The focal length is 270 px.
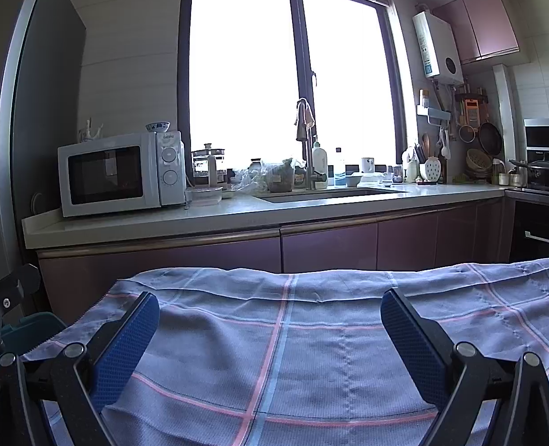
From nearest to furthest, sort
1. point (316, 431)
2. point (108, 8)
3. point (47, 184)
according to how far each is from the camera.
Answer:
point (316, 431), point (47, 184), point (108, 8)

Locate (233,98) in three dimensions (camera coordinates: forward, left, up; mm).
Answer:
(1316, 210, 653)

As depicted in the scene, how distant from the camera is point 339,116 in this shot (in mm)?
1526

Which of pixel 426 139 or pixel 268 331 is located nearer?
pixel 268 331

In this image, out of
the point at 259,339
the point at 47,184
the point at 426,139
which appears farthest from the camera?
the point at 426,139

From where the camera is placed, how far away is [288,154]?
1.30 m

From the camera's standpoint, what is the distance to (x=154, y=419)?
0.17m

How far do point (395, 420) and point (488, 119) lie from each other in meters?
2.28

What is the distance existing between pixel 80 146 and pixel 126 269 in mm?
458

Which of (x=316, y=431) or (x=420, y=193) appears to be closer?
(x=316, y=431)

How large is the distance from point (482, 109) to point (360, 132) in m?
1.12

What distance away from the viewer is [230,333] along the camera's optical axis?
0.31m

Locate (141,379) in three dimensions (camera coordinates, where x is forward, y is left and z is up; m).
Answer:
(0.209, 0.126, -0.152)

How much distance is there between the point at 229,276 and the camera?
452 mm

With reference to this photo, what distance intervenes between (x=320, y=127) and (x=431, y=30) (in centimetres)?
119.0

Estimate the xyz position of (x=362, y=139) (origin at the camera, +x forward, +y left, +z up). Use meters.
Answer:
(1.601, -0.553, 0.524)

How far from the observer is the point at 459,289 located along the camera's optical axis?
34.7cm

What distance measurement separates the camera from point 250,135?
136.9 cm

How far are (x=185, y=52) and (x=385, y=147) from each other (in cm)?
136.3

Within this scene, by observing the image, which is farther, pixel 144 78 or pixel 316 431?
pixel 144 78

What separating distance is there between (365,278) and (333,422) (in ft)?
0.90

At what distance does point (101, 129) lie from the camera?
0.93 metres

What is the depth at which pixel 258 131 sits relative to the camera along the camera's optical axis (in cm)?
137.9
